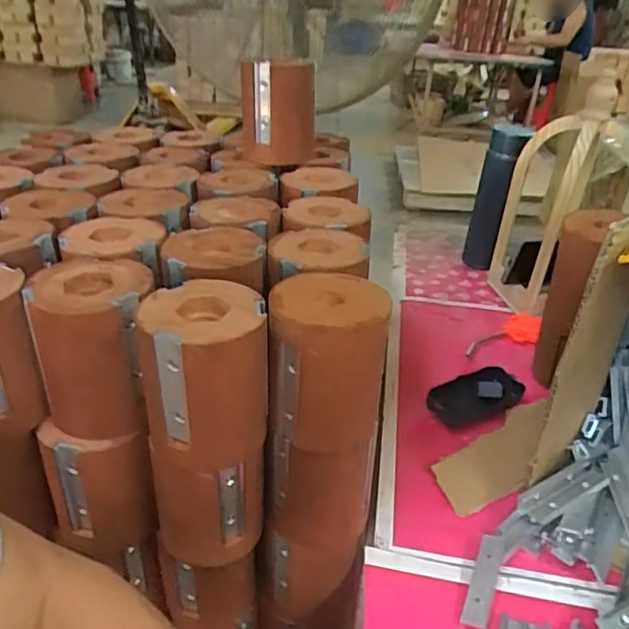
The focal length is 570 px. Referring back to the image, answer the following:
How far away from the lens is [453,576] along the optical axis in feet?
1.496

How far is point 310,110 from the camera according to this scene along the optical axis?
24.99 inches

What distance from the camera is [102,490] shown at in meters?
0.409

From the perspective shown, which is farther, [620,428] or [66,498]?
[620,428]

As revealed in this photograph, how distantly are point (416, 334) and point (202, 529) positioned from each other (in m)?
0.434

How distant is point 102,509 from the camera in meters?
0.416

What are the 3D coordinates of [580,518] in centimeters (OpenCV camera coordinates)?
(22.6, 17.3, 48.7)

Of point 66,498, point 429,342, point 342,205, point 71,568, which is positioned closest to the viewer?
point 71,568

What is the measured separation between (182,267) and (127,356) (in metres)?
0.075

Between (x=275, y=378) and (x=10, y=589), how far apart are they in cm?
18.5

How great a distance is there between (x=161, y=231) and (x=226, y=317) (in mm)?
146

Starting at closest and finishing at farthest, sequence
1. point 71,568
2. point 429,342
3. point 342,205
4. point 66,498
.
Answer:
point 71,568
point 66,498
point 342,205
point 429,342

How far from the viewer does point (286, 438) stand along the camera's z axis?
1.305 feet

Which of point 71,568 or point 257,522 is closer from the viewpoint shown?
point 71,568

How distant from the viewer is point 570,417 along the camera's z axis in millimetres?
505

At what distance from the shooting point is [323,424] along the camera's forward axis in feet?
1.242

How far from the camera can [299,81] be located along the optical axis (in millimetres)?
597

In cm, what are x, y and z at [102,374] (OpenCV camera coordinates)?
(-13.4, 3.7, 36.1)

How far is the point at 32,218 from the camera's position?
0.466 meters

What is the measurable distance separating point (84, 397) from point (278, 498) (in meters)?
0.165

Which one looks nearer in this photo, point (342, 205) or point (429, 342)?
point (342, 205)

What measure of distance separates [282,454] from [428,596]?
162mm

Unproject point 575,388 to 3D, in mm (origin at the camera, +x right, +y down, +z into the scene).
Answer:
(220, 62, 483)
